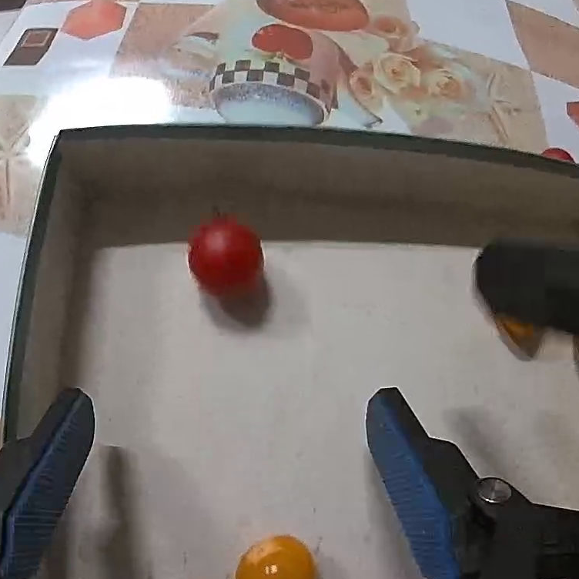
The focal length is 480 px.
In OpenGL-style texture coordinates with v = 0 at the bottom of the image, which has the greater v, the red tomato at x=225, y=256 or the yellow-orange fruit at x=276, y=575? The red tomato.
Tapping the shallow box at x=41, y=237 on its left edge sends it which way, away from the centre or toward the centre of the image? Toward the centre.
